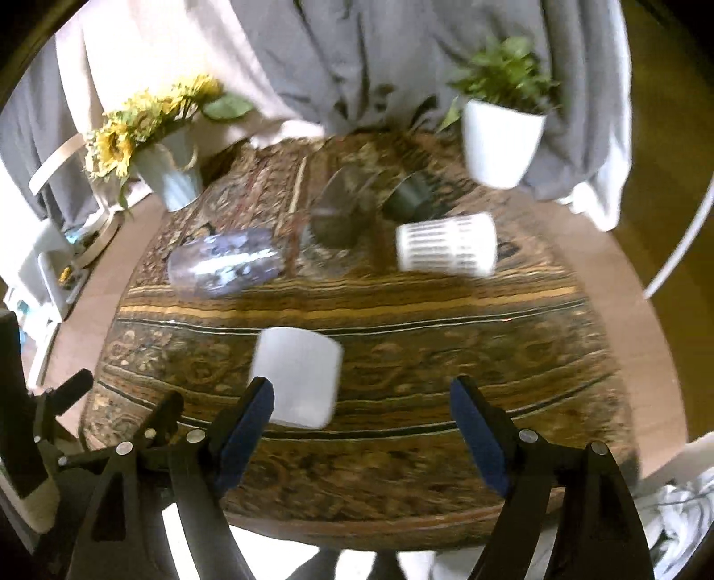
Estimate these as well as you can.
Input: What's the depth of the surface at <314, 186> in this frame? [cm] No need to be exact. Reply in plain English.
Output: The depth of the surface at <314, 186> is 43 cm.
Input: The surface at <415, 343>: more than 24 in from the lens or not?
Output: no
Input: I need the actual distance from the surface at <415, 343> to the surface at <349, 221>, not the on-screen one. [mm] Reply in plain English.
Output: The straight-line distance between the surface at <415, 343> and the surface at <349, 221> is 151 mm.
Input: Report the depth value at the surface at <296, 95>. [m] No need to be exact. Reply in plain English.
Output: In camera coordinates, the surface at <296, 95> has a depth of 0.45 m.
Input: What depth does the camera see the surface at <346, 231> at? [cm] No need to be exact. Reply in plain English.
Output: In this image, the depth of the surface at <346, 231> is roughly 31 cm.
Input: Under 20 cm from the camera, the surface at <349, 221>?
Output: no
